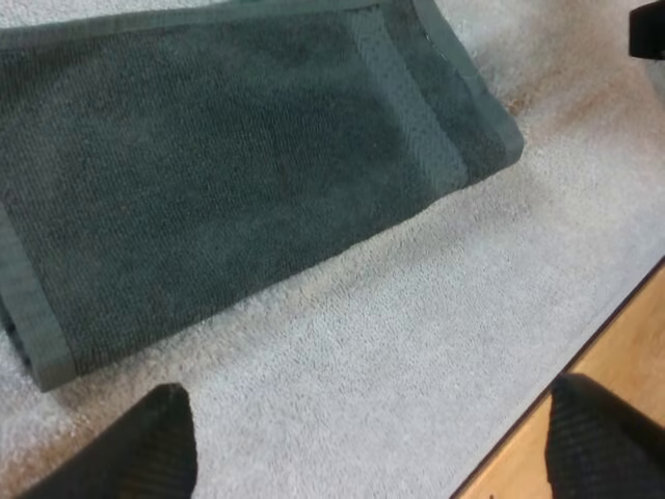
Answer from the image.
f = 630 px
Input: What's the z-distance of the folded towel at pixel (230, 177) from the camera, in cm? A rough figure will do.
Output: 32
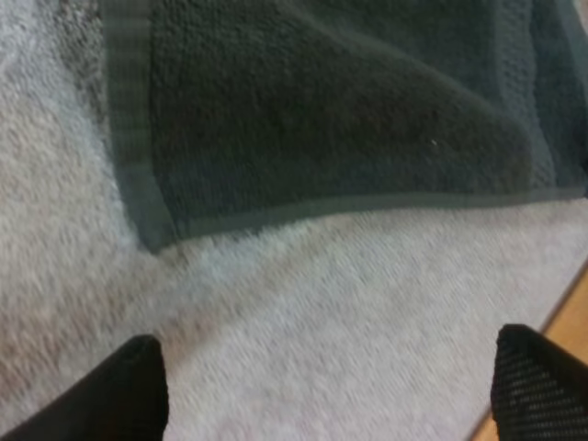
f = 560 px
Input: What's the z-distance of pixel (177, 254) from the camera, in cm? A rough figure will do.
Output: 21
